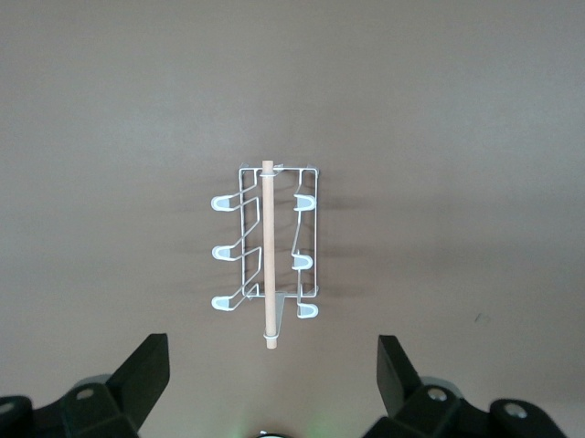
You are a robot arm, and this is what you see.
Question: What distance is the spot at pixel (433,288) from the camera at?
Answer: 25.0in

Question: Work out whether the holder at (304,262) or the spot at pixel (102,268) is the more distant one.
Answer: the spot at pixel (102,268)

Question: So how far away from us is the spot at pixel (400,195) in this picture?
Answer: 23.9in

Question: How far off is the spot at pixel (514,175) from whoever took this picture?
Answer: 23.4in

Question: How far do you reckon the holder at (304,262) is from the spot at pixel (453,57)?
Answer: 16.2in

Question: How far is the spot at pixel (453,57) from me, looking through this camera?
Answer: 22.2in

